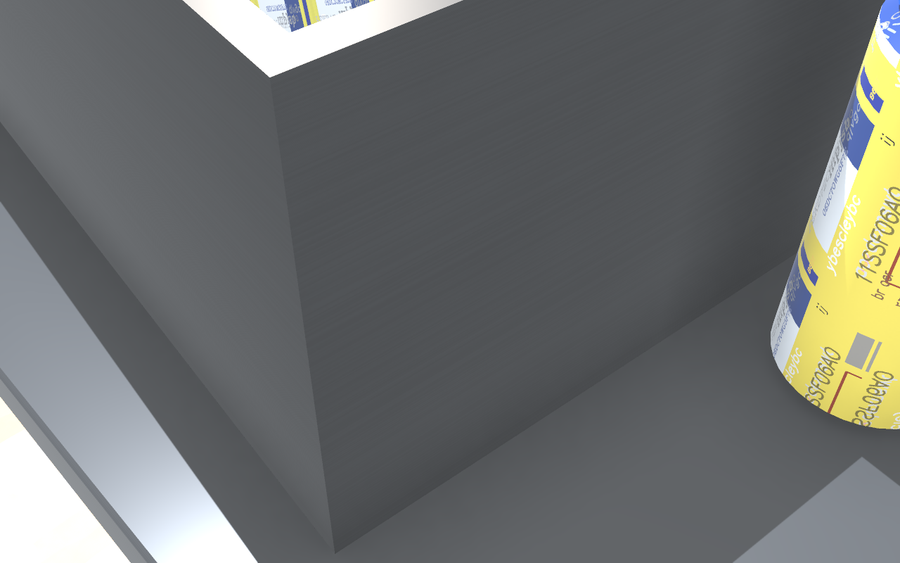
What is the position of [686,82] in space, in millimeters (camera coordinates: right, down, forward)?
(64, -54, 282)

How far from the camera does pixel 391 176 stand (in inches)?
8.96

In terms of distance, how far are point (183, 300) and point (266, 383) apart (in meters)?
0.054

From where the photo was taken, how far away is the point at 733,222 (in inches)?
13.87

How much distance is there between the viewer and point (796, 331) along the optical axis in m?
0.340

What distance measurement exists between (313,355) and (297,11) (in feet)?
0.484

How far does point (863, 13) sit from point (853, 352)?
0.106 meters

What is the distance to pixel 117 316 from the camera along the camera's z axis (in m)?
0.378

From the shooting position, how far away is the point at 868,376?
32.4 centimetres

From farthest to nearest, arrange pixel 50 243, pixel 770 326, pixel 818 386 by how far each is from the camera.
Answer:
pixel 50 243, pixel 770 326, pixel 818 386

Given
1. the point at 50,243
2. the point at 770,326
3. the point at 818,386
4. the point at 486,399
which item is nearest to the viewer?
the point at 486,399

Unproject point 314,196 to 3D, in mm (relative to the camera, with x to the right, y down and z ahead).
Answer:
(-28, -18, 216)

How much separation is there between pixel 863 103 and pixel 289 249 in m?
0.165

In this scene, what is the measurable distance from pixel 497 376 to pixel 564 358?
0.102ft

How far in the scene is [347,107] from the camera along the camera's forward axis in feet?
0.679

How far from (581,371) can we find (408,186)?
0.441 ft

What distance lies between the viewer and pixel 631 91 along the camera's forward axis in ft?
0.877

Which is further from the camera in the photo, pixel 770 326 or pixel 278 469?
pixel 770 326

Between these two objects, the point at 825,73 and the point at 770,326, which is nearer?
the point at 825,73

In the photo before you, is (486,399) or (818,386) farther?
(818,386)

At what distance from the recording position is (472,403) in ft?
1.019

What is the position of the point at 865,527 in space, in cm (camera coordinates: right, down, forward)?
(12.8, 7.6, 31.9)

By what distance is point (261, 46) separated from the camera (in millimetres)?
197
